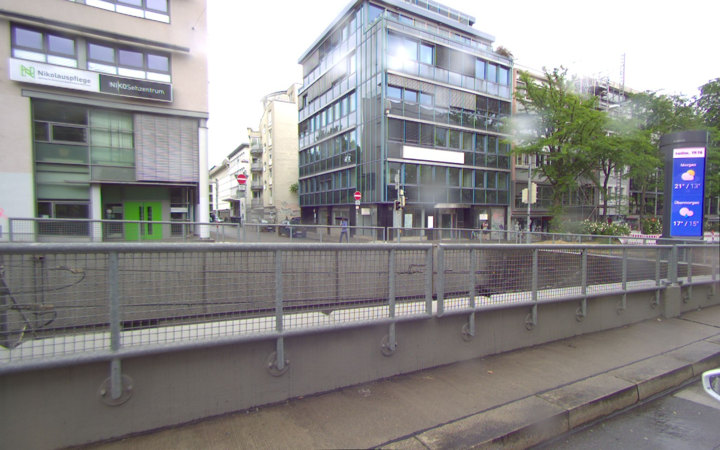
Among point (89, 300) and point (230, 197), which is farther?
point (230, 197)

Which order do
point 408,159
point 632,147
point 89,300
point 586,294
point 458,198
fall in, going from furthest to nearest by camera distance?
point 632,147
point 458,198
point 408,159
point 89,300
point 586,294

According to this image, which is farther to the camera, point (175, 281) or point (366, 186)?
point (366, 186)

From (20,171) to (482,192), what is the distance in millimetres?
31149

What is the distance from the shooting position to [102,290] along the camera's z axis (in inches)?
345

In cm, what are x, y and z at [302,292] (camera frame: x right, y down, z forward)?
(-186, 189, 1130)

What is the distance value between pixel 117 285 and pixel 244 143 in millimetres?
66606

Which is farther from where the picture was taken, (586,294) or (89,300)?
(89,300)

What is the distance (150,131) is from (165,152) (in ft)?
3.89

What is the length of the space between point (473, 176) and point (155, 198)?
2432cm

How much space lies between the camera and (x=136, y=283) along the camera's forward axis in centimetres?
908

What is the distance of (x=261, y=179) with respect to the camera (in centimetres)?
5839

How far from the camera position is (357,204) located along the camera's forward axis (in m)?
26.5

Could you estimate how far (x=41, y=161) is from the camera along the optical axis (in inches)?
687

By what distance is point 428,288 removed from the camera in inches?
545

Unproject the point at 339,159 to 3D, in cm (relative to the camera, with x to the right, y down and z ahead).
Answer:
(-213, -590, 3333)

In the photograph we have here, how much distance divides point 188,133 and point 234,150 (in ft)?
205

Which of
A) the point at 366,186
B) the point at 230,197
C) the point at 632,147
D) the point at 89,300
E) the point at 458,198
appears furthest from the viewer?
the point at 230,197

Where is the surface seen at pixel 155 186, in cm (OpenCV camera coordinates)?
(-1188, -227, 2114)

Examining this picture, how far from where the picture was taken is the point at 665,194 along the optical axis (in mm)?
14623

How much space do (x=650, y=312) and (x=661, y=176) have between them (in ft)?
39.2

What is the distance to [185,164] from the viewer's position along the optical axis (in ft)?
67.2

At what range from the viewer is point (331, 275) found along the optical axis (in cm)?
1185
